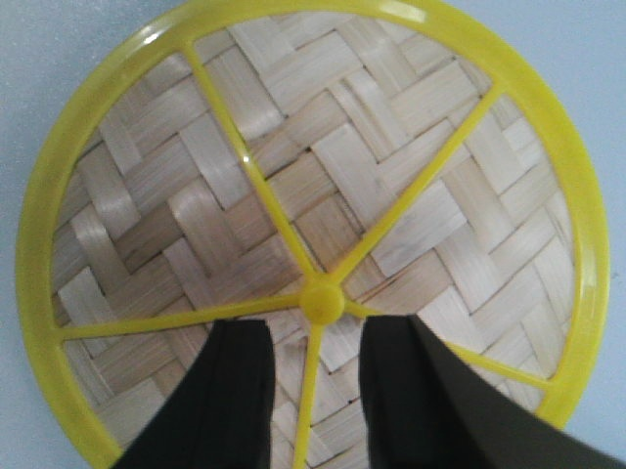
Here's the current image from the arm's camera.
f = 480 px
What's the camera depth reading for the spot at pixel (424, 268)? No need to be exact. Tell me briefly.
Somewhere near 16 centimeters.

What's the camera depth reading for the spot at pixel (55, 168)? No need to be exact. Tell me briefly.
Somewhere near 17 centimeters.

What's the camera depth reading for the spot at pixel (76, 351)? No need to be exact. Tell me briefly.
Somewhere near 17 centimeters.

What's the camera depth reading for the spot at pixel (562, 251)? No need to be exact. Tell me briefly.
Somewhere near 18 centimeters.

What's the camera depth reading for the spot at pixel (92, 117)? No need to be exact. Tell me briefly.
Somewhere near 17 centimeters.

